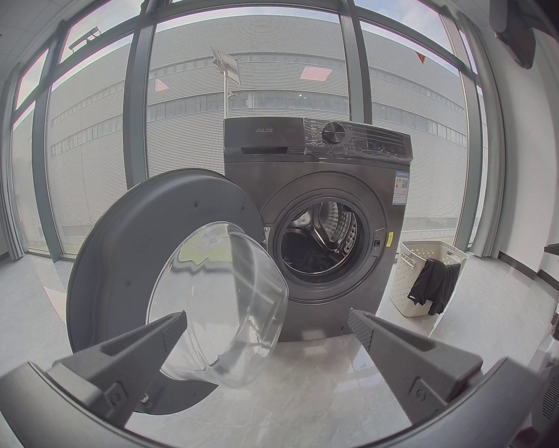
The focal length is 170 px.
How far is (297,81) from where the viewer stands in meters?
0.934

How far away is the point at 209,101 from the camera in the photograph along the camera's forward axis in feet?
3.024

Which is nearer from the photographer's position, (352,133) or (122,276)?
(122,276)

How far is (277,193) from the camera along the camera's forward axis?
47.7cm

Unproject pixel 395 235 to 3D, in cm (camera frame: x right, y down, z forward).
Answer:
(41.7, 4.1, 55.9)

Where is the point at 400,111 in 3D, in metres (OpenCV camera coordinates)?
(0.928, -0.836, 1.020)

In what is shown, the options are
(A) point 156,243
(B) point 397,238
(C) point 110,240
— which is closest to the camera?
(C) point 110,240

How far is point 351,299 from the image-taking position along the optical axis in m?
0.619

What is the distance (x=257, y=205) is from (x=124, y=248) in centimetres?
37.2

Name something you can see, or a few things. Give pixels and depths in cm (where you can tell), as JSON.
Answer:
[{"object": "grey front-loading washing machine", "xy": [317, 170], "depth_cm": 46.6}, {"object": "white laundry basket", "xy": [421, 256]}, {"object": "black garment", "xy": [433, 282]}]

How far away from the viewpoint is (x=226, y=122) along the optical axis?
0.404 meters

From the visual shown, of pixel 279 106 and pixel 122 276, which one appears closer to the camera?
pixel 122 276

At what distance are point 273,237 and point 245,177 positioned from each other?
19.2cm

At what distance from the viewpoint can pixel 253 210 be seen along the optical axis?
388 millimetres

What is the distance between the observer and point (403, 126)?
1.057m

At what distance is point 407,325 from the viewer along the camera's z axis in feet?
2.331

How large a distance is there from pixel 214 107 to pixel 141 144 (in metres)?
0.559

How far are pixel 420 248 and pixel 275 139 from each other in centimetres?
105.1
